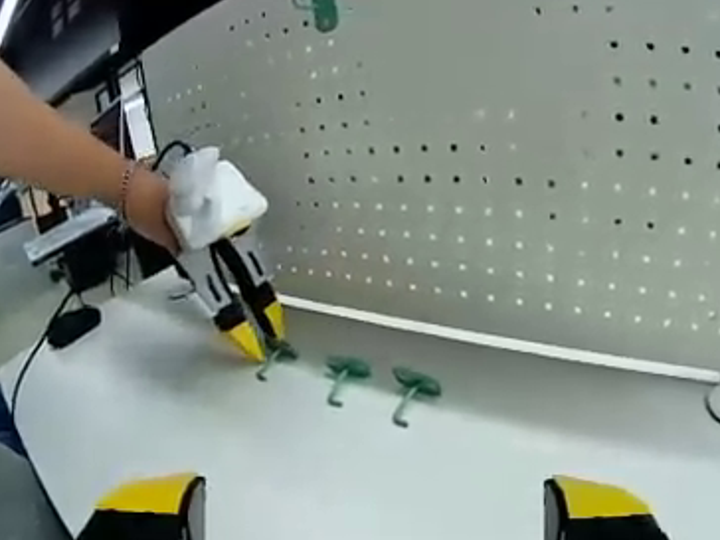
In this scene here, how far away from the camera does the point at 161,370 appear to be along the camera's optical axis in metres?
0.409

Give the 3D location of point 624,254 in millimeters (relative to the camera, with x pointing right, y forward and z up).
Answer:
(197, 269, 14)

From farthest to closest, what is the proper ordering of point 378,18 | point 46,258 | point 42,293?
point 42,293
point 46,258
point 378,18

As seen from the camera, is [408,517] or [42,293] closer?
[408,517]

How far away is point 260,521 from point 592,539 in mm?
222

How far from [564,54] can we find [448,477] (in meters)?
0.297

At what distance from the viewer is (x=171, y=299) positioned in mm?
591

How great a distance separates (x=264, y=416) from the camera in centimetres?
32.7

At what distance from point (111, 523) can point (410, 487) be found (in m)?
0.210

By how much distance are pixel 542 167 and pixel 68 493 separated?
459mm

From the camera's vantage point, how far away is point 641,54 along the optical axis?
0.672 feet

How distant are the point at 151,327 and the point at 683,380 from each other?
604mm

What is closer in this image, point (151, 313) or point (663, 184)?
point (663, 184)

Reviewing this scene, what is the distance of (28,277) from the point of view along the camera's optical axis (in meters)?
3.272

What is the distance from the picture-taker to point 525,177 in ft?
0.961

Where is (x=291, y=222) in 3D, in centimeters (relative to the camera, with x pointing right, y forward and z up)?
(-7.5, 45.4, 5.2)

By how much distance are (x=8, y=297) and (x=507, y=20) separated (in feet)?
15.005

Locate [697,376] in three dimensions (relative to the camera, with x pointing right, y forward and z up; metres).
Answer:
(0.283, 0.259, -0.087)

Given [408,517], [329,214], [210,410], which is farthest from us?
[329,214]

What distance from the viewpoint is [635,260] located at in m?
0.265

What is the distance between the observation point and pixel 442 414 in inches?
11.80

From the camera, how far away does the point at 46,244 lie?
2.424 feet
